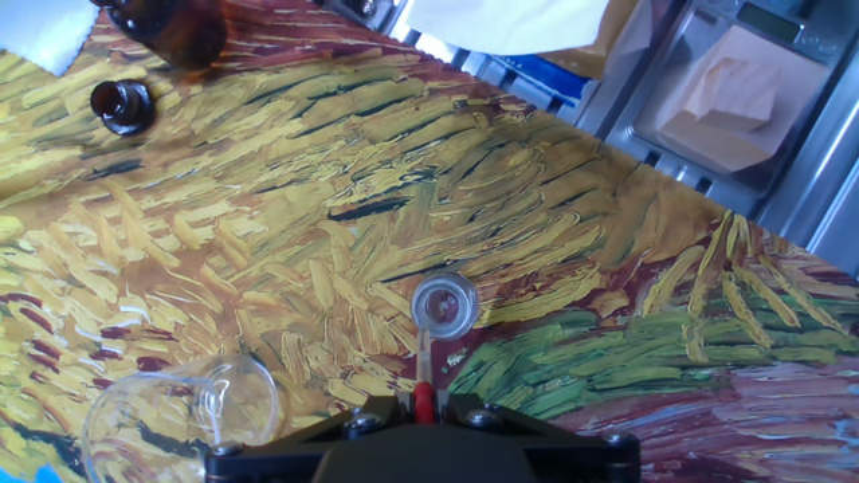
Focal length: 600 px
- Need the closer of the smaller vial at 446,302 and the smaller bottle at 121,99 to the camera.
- The smaller vial
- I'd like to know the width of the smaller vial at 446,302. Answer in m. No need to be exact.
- 0.04 m
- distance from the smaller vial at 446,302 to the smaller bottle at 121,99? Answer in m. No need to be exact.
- 0.30 m
